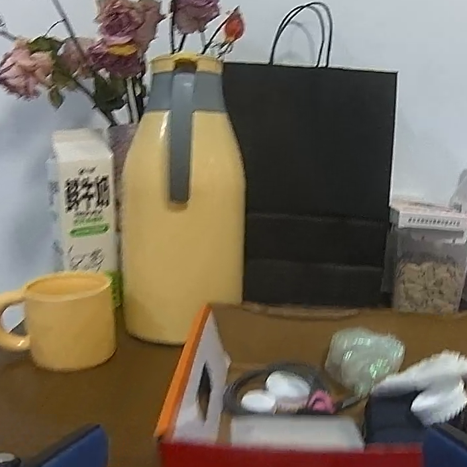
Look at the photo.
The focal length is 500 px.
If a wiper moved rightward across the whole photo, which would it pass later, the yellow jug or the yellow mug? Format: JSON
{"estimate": "the yellow jug"}

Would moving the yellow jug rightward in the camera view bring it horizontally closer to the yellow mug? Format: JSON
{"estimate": "no"}

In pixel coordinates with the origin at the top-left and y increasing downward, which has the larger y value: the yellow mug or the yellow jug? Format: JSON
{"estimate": "the yellow mug"}

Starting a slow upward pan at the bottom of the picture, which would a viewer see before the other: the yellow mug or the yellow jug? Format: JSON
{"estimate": "the yellow mug"}

